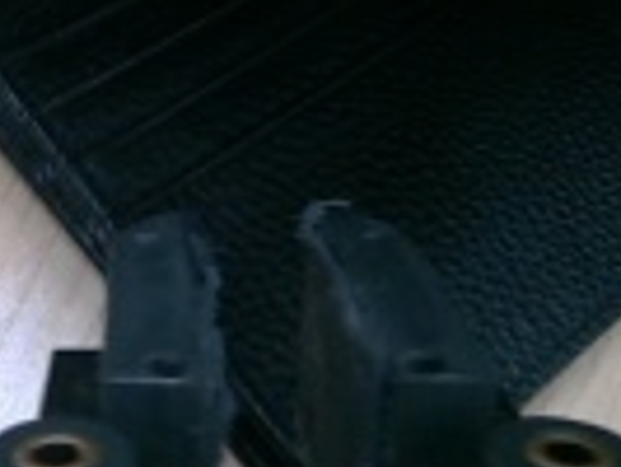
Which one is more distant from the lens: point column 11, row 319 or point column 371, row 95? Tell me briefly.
Probably point column 371, row 95.
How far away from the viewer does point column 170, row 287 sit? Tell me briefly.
Around 9 cm.
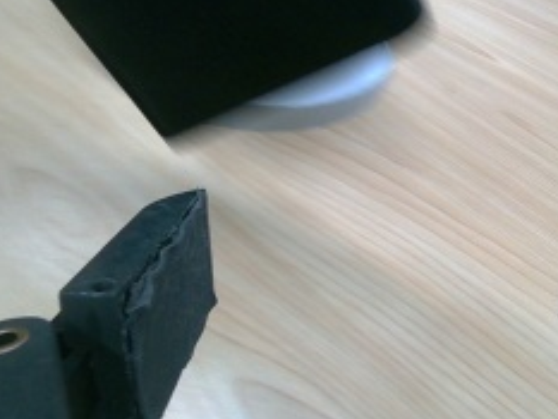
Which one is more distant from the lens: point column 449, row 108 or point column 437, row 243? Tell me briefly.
Probably point column 449, row 108.
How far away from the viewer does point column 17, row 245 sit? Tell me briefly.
Around 20 cm.
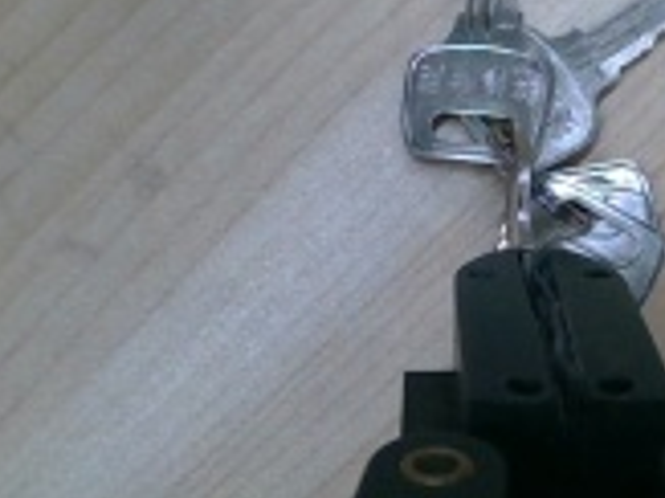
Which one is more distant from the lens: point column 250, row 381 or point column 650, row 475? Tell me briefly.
Probably point column 250, row 381.
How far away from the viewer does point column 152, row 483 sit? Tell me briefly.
Around 15 cm.
